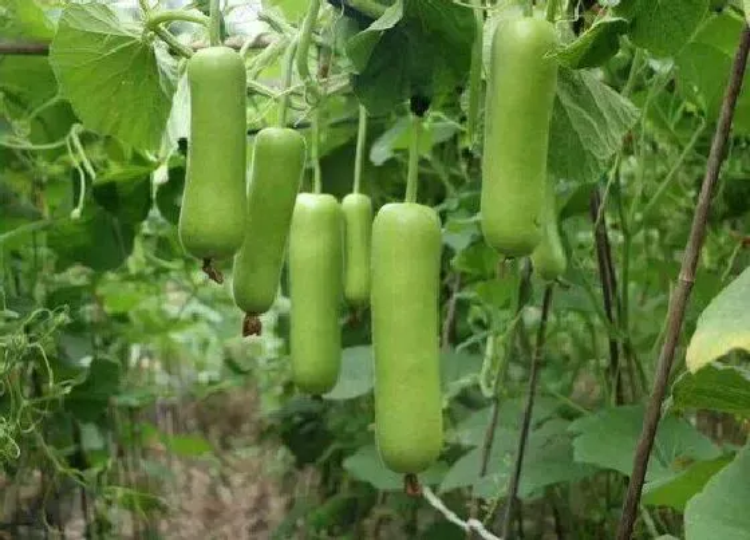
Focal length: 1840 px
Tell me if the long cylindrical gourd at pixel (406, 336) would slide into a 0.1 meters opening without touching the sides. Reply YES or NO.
YES

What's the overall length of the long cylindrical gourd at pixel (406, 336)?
0.30 meters

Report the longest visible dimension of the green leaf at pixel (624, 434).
0.24 meters

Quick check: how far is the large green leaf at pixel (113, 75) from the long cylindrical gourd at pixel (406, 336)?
0.66 meters

